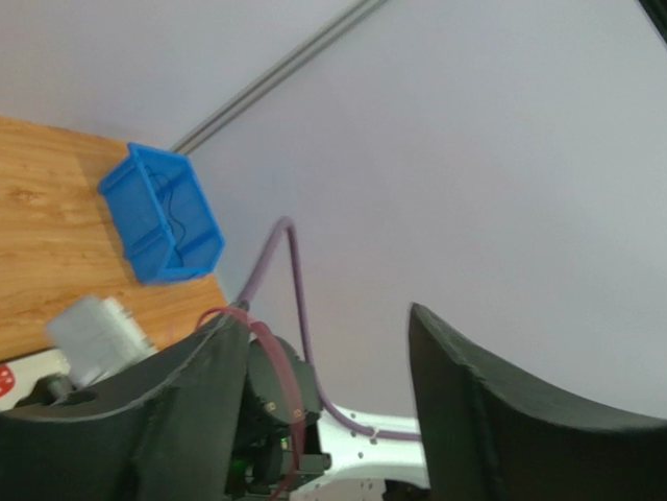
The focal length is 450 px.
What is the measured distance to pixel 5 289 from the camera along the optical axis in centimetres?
59.8

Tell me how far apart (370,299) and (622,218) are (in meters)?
0.476

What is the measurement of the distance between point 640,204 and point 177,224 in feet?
2.794

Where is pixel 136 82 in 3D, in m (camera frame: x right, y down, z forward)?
(-0.357, -0.302, 0.808)

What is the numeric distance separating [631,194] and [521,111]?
0.232 m

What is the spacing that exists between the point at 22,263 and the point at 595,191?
91.3 cm

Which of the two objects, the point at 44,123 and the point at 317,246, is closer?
the point at 44,123

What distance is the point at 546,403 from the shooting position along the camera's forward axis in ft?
0.228

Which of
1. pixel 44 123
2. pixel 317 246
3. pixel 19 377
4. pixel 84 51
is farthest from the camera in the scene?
pixel 317 246

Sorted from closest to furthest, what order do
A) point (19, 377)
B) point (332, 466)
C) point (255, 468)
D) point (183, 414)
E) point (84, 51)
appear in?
point (183, 414) → point (255, 468) → point (332, 466) → point (19, 377) → point (84, 51)

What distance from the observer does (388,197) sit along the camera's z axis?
91.3 cm

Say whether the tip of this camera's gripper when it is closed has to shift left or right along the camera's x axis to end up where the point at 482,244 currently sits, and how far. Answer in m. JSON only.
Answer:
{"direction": "right", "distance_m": 0.281}

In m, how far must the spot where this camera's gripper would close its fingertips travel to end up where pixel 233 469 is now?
0.220

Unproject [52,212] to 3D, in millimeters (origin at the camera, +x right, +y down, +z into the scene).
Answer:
(-455, -61, 720)

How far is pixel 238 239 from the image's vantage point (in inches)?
41.66

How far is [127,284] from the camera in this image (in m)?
0.782

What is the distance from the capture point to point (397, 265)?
91.2 centimetres

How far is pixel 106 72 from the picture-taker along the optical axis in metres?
0.753

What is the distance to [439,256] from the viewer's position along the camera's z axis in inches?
34.58

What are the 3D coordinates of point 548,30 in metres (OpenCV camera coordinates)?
(0.375, -0.383, 0.784)

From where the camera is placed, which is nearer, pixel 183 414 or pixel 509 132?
pixel 183 414

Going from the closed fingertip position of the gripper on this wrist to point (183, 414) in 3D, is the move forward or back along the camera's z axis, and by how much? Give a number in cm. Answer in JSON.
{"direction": "back", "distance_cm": 6.9}

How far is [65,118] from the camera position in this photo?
0.805 m

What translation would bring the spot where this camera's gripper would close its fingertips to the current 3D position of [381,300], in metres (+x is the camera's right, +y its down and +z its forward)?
(0.101, 0.082, 0.778)

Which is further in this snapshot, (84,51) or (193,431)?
(84,51)

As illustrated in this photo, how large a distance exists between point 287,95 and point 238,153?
6.95 inches

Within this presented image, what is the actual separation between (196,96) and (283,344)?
2.612 ft
